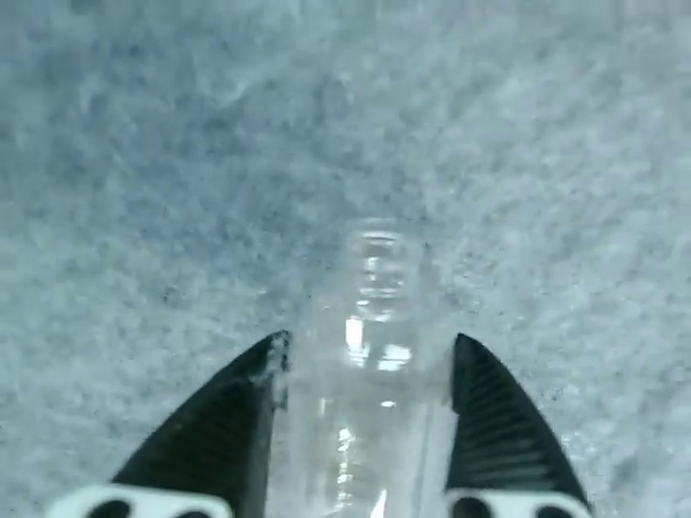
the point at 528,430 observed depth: 3.6 in.
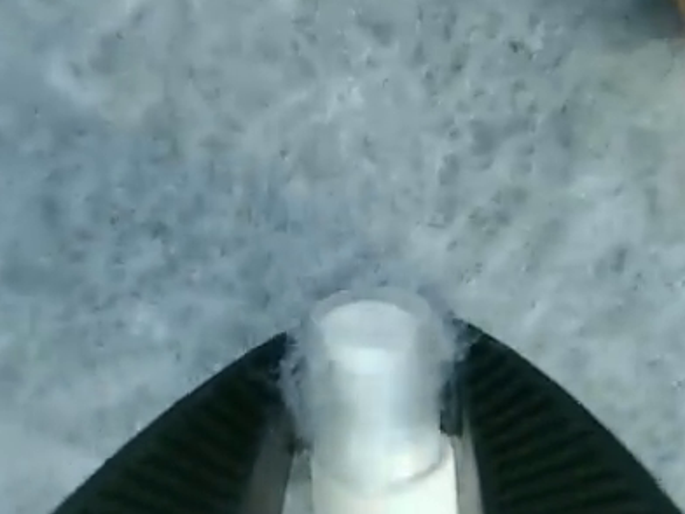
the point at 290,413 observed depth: 4.7 in.
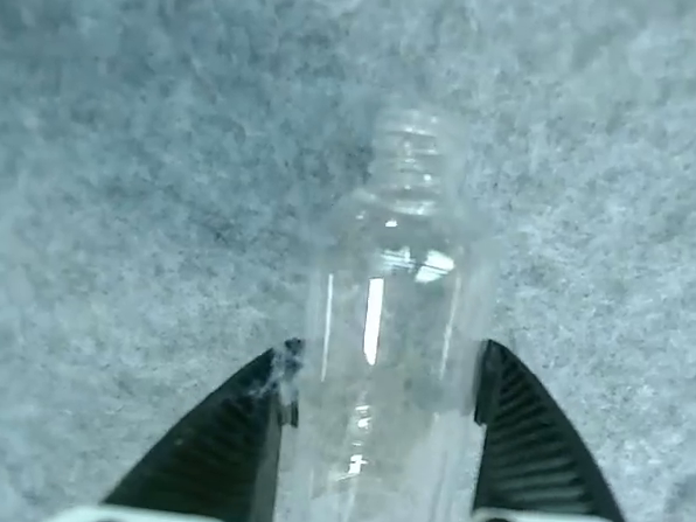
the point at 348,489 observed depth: 5.7 in.
